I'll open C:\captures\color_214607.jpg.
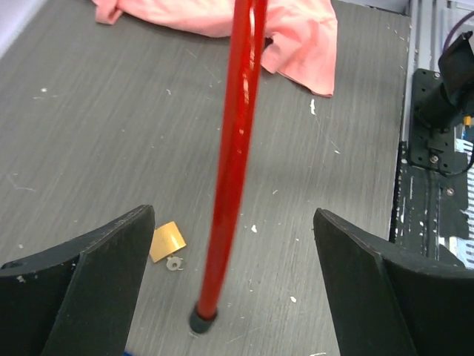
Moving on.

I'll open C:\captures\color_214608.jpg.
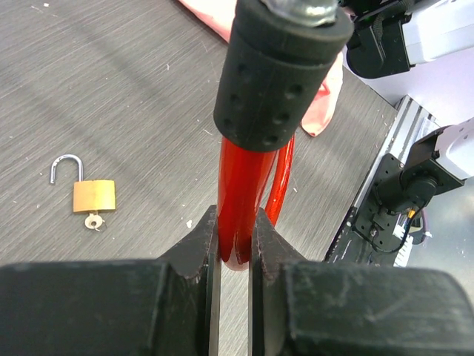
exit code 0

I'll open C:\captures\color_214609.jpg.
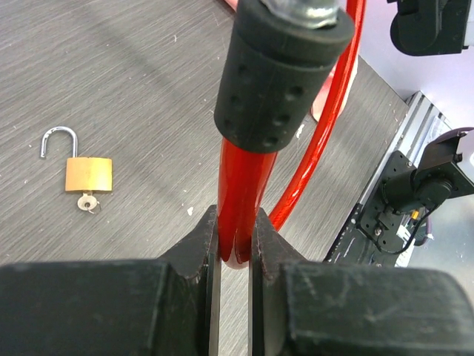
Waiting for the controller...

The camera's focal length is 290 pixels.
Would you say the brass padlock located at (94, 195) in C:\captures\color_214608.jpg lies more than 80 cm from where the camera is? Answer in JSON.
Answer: {"result": false}
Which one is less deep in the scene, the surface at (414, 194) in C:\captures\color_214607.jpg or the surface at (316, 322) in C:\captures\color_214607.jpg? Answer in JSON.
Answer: {"result": "surface at (316, 322) in C:\\captures\\color_214607.jpg"}
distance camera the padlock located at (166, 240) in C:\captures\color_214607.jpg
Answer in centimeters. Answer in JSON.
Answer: {"result_cm": 38.7}
